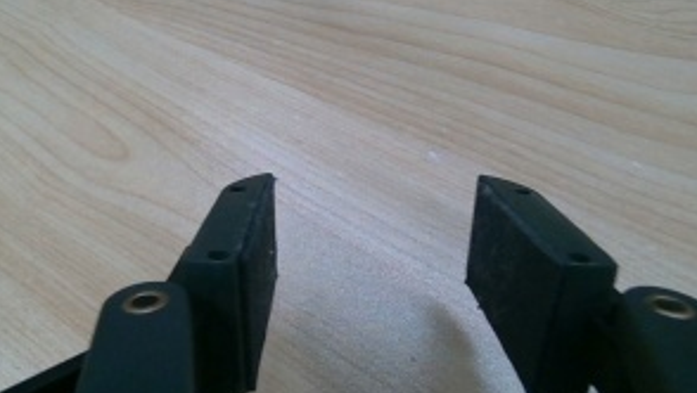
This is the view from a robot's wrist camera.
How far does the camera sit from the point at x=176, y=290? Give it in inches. around 2.7 in
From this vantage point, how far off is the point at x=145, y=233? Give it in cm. around 13.0 cm
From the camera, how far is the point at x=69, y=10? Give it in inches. around 7.2 in
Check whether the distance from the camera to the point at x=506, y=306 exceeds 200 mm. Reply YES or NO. NO
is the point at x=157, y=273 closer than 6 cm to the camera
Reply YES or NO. NO
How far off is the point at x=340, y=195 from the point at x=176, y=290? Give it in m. around 0.073 m
